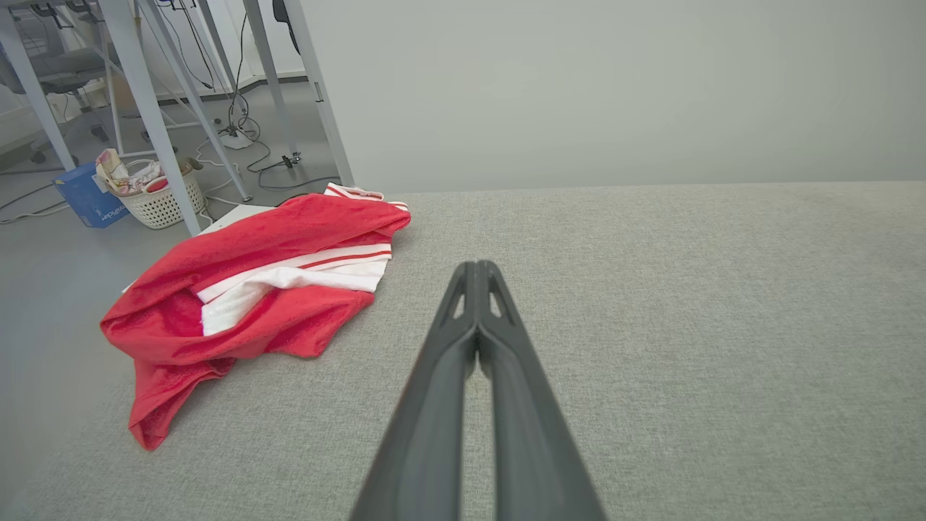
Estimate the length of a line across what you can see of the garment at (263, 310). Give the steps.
Real size ≈ 10.9 cm
Edges: (217, 231), (288, 353)
Size in the image = √((288 − 217)² + (353 − 231)²) = 141 px
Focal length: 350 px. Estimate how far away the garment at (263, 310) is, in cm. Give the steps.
Distance from the camera = focal length × real size / size in the image = 350 × 10.9 / 141 = 27.1 cm
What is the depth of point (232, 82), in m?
2.066
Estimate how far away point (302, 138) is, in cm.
175.9
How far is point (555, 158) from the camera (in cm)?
65.0
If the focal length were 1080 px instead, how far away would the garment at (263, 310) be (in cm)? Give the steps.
Distance from the camera = focal length × real size / size in the image = 1080 × 10.9 / 141 = 83.5 cm
